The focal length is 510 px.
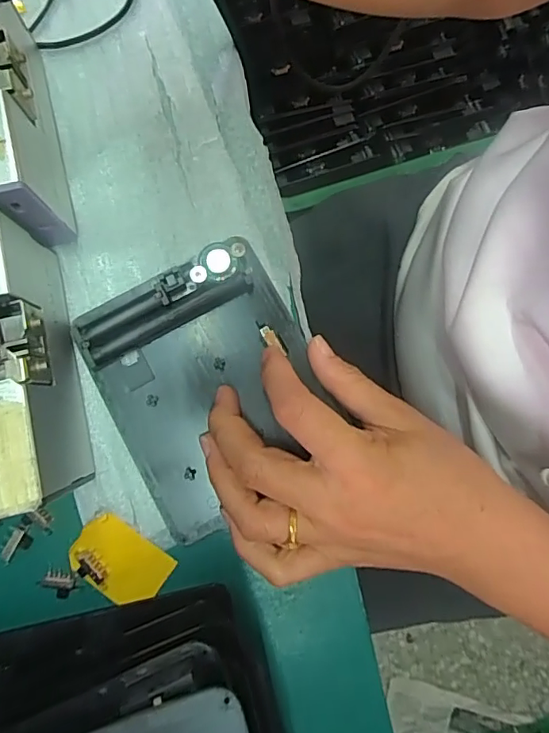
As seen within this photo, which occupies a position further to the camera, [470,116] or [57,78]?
[470,116]

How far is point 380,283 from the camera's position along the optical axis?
1.431 feet

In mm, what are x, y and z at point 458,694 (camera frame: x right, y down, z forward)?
(322, 558, 1019)

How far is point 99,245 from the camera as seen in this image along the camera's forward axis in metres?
0.281

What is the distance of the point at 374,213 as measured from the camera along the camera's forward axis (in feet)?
1.520

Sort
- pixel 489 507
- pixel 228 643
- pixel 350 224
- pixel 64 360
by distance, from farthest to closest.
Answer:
pixel 350 224 > pixel 64 360 > pixel 489 507 > pixel 228 643

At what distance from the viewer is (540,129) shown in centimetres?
34.2

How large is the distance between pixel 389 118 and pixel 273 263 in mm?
398

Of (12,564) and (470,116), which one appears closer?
(12,564)

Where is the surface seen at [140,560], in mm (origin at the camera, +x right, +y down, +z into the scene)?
(-70, 94, 277)

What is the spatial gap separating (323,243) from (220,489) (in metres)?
0.276

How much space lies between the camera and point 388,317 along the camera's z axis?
0.434 meters

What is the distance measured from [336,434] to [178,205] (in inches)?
6.22

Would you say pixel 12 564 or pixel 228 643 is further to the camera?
pixel 12 564

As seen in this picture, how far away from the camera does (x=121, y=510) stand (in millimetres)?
275

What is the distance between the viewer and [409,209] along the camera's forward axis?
1.468ft

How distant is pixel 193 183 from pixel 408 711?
104.2 cm

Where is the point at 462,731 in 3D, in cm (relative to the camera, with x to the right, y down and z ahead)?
(32.2, 61.0, 101.0)

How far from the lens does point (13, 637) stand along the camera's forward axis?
0.878ft

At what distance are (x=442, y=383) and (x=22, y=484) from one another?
0.278m

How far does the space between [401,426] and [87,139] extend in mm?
236

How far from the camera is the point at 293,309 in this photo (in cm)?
29.2

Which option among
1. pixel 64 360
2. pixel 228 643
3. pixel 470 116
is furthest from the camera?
pixel 470 116
